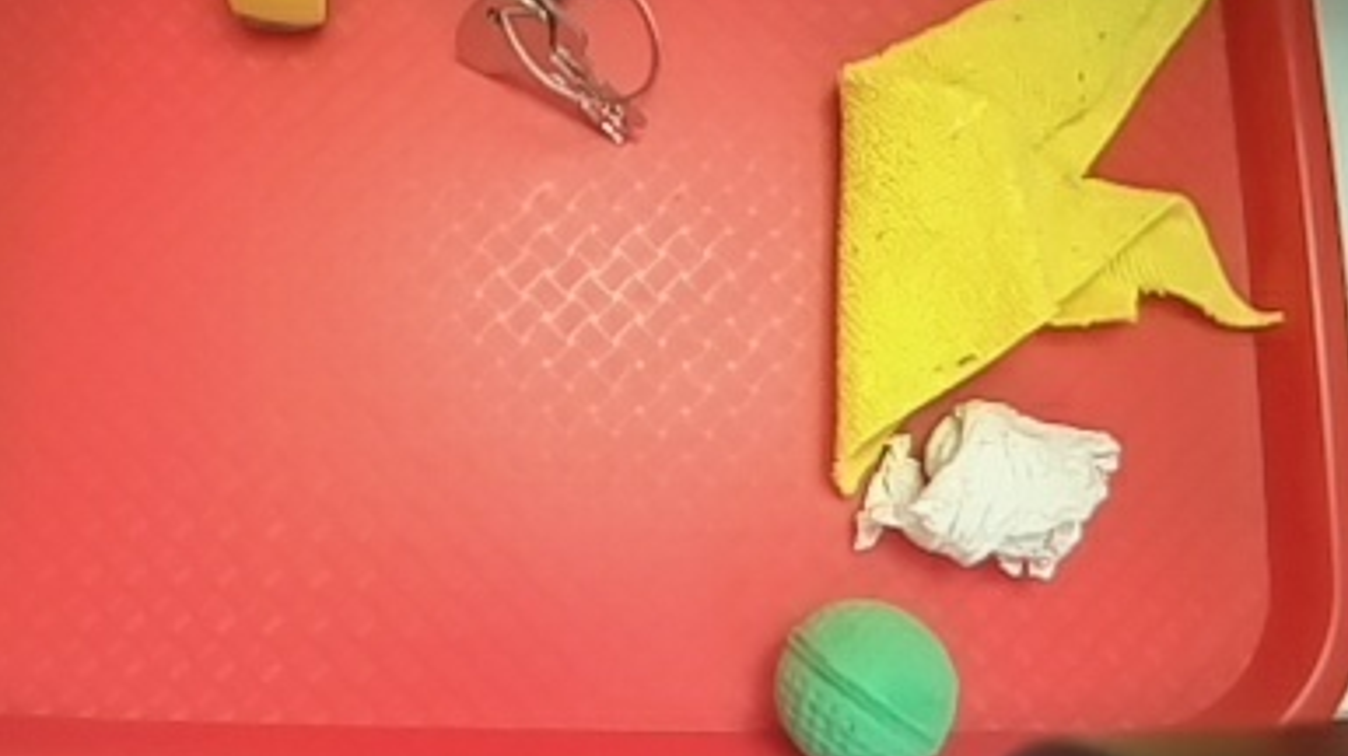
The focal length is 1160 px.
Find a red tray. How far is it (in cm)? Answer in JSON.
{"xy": [176, 467], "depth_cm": 28.7}
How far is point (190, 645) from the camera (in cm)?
28.3
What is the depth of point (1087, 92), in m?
0.285
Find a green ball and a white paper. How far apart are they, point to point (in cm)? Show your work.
Green ball: at (866, 687), depth ≈ 24.4 cm
White paper: at (992, 488), depth ≈ 26.1 cm
Offset across the image ≈ 5.4 cm
Depth offset = 26.1 - 24.4 = 1.7 cm
Straight-line distance = √(offset across the image² + depth offset²) = √(5.4² + 1.7²) = 5.7 cm
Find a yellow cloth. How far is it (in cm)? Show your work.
Pixel: (999, 187)
Opposite edges: (966, 10), (1094, 328)
Size in the image = √((1094 - 966)² + (328 - 10)²) = 343 px
Actual size ≈ 8.5 cm
Distance = focal length · actual size / size in the image = 1160 · 8.5 / 343 = 28.7 cm
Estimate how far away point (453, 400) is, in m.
0.288
